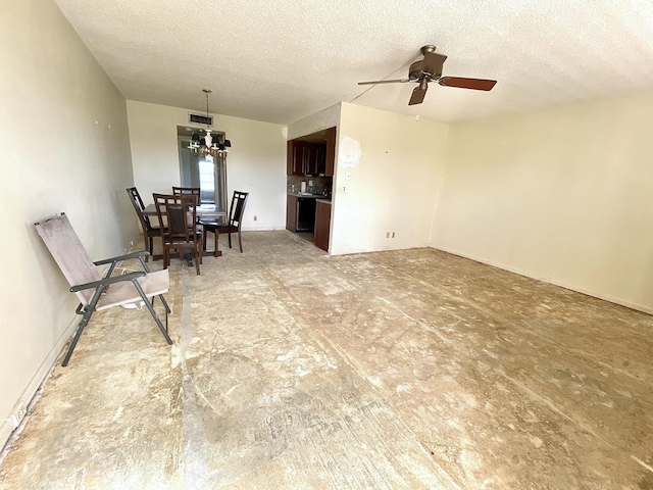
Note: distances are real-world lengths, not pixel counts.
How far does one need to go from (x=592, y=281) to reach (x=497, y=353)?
8.13ft

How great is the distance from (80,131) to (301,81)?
232 centimetres

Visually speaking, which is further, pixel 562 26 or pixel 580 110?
pixel 580 110

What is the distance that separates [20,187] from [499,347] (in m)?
3.40

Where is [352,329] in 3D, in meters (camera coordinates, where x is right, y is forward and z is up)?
(0.23, 2.27, -0.73)

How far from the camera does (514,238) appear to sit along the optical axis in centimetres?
408

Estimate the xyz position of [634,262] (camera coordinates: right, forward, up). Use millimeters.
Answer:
(3573, 3035, -207)

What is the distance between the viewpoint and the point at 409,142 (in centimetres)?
469

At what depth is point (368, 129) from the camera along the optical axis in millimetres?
4250

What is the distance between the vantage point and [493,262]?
173 inches

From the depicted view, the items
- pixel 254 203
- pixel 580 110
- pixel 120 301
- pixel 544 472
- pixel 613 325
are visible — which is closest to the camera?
pixel 544 472

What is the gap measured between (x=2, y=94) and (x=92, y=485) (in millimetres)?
1927

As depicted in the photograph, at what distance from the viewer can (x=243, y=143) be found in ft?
18.1

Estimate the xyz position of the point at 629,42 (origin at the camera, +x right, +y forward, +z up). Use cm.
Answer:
(231, 199, 155)

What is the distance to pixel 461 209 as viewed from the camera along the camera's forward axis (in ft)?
15.9

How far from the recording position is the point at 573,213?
346 centimetres

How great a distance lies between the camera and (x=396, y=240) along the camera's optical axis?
5.12 m

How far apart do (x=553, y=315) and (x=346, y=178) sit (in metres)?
3.14

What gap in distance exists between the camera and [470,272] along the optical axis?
4.04 m

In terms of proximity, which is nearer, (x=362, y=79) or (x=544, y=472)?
(x=544, y=472)

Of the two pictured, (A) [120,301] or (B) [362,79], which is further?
(B) [362,79]

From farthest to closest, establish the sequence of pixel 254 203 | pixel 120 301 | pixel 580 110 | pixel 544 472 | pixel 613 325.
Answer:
1. pixel 254 203
2. pixel 580 110
3. pixel 613 325
4. pixel 120 301
5. pixel 544 472

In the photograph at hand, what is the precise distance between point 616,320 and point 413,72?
10.8 feet
